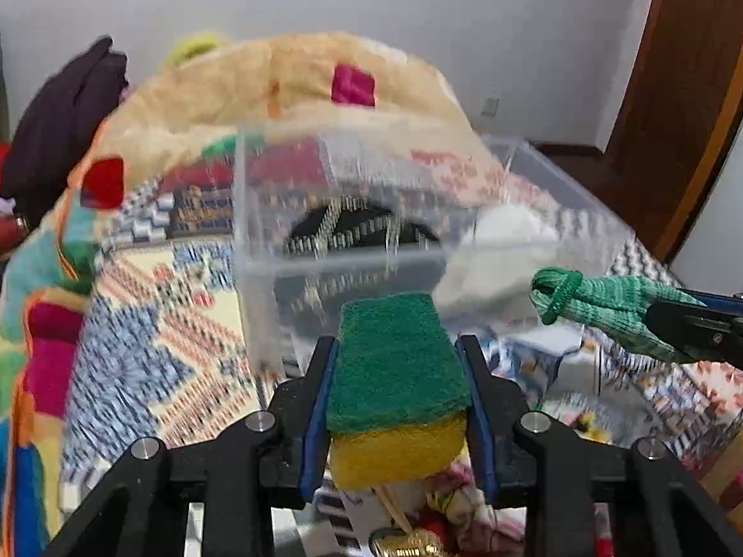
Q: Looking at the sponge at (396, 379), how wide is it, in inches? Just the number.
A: 1.4
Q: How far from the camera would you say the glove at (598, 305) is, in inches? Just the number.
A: 6.4
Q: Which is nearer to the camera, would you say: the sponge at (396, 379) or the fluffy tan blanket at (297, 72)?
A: sponge
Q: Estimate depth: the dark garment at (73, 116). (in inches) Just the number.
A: 19.9
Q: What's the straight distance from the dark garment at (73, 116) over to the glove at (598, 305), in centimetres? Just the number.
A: 81.4
